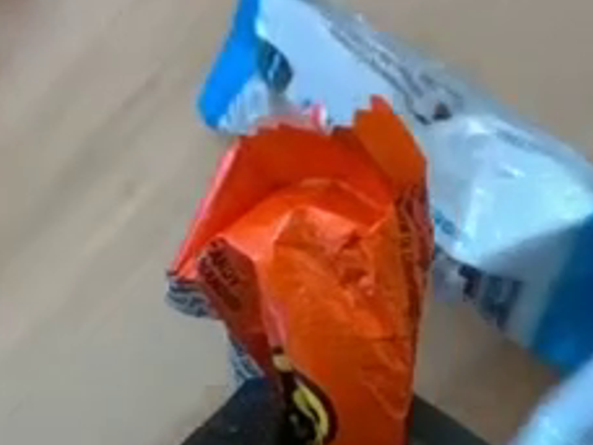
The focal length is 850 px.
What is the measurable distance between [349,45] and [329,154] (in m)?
0.058

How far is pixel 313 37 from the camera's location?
0.146 metres

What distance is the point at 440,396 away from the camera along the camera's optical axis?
0.512 ft

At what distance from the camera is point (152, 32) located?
180 mm

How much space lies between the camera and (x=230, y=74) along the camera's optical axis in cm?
16.3

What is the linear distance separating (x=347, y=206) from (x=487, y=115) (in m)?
0.063

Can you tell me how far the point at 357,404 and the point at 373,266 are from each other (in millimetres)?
14

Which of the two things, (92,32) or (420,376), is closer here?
(420,376)

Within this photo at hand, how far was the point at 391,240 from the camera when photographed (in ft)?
0.294

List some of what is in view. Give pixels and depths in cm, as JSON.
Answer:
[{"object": "orange candy", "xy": [316, 363], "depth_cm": 8.4}]

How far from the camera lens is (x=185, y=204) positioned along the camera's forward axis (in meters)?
0.176

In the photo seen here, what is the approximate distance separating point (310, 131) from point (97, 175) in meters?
0.101

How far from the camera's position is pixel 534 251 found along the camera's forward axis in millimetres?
134

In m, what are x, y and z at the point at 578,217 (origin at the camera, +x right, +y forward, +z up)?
(0.043, 0.131, 0.001)

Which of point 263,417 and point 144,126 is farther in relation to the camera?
point 144,126

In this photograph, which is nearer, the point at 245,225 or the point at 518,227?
the point at 245,225

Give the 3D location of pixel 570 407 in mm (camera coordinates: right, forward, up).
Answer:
(43, 133, -29)

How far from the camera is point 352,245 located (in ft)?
0.287
